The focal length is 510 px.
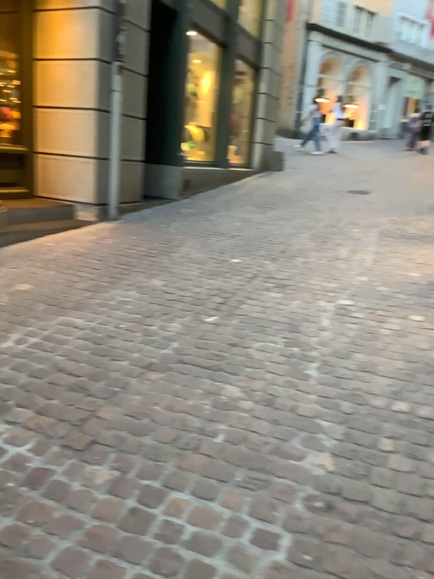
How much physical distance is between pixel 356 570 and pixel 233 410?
0.84 m

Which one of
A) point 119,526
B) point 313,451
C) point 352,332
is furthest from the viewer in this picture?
point 352,332

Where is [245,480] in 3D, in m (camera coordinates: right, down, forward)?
(0.10, 0.65, 1.74)

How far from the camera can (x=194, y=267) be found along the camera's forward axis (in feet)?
13.4

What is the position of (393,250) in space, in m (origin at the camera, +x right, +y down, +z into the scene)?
(1.68, -0.37, 4.85)

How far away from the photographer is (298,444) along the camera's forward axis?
1949 mm

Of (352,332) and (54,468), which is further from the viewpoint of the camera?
(352,332)

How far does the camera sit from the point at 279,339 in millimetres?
2865

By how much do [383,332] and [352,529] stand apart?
1.63 meters

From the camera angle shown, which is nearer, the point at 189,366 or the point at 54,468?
the point at 54,468

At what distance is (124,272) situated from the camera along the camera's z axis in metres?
3.87

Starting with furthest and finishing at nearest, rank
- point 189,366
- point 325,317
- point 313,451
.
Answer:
point 325,317 → point 189,366 → point 313,451

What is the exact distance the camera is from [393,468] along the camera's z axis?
72.2 inches

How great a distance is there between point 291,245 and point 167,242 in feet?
3.86

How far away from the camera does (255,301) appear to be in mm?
3432

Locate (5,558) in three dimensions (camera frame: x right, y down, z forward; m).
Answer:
(-0.58, 0.74, 1.41)

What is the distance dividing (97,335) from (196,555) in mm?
1565

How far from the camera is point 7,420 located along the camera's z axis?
2016 mm

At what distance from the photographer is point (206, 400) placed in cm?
222

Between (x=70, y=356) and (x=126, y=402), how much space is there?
0.52 m

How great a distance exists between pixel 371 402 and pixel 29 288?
2.31 metres

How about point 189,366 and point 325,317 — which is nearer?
point 189,366

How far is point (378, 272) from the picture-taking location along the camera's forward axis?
4175mm
